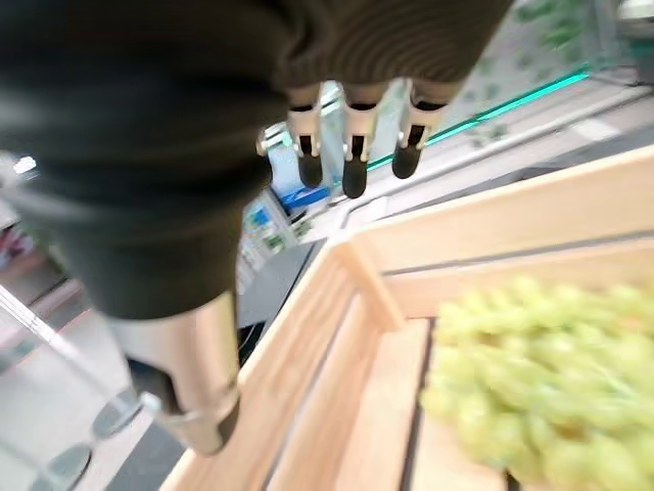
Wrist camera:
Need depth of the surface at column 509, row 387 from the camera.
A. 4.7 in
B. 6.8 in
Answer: B.
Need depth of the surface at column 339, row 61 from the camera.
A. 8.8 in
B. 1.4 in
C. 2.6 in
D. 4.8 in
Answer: C.
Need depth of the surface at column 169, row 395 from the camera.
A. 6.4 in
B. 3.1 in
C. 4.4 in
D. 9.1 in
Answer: B.
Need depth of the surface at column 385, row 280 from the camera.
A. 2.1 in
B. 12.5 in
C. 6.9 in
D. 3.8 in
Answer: B.
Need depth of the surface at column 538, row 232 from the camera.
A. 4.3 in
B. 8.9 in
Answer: B.
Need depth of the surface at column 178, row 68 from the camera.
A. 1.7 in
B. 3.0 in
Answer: A.
